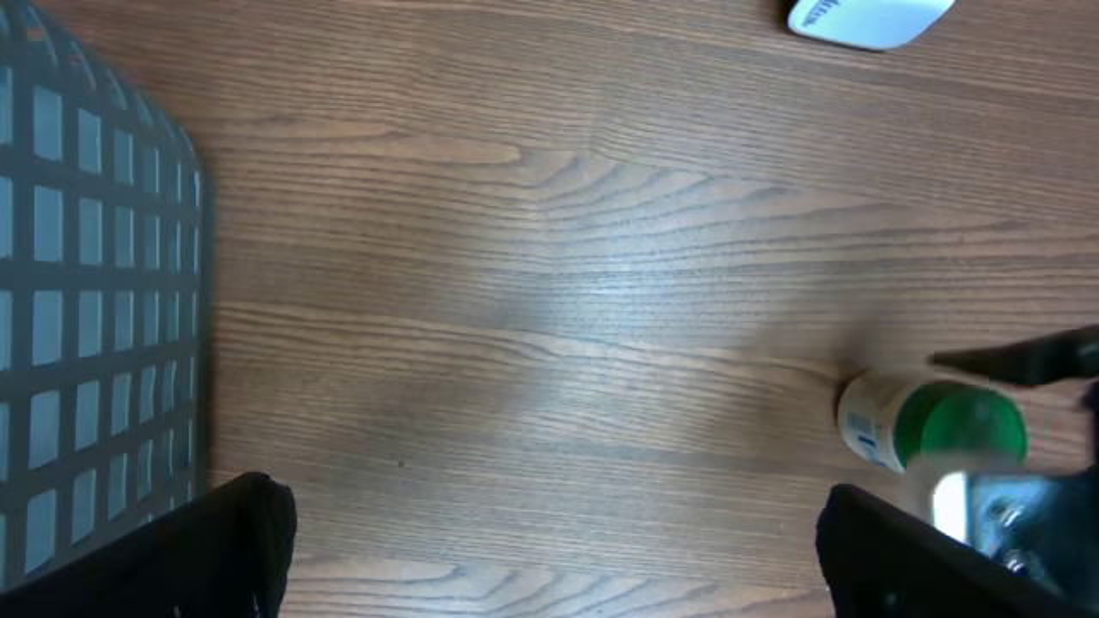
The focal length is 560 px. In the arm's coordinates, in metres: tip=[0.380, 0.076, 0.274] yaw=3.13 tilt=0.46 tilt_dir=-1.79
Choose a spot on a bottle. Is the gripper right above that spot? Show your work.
Bottle: at (929, 426)
Going straight down, the gripper lands at: (509, 360)
Offset right in the picture ≈ 0.227 m
Offset up in the picture ≈ -0.029 m
Picture right, in the arm's axes = (cos(yaw), sin(yaw)) = (cos(3.13), sin(3.13)) = (-1.000, 0.012)
Picture up, in the arm's axes = (-sin(yaw), cos(yaw)) = (-0.012, -1.000)
Move = offset right * picture right + offset up * picture up = 0.227 * (-1.000, 0.012) + (-0.029) * (-0.012, -1.000) = (-0.227, 0.032) m
New position = tip + move = (0.380, 0.076) + (-0.227, 0.032) = (0.153, 0.108) m
Distance to move = sqrt((-0.227)^2 + 0.032^2) = 0.229 m
Lined up (within 0.02 m)? 0.229 >= 0.02, so no
